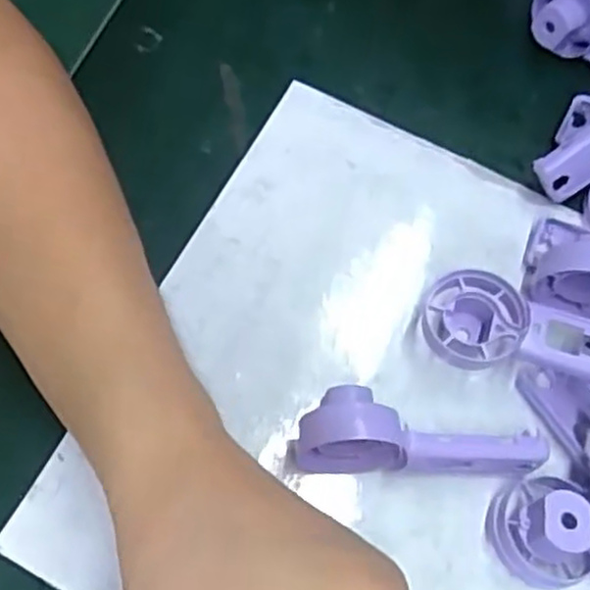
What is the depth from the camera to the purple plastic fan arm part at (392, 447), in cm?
28.1
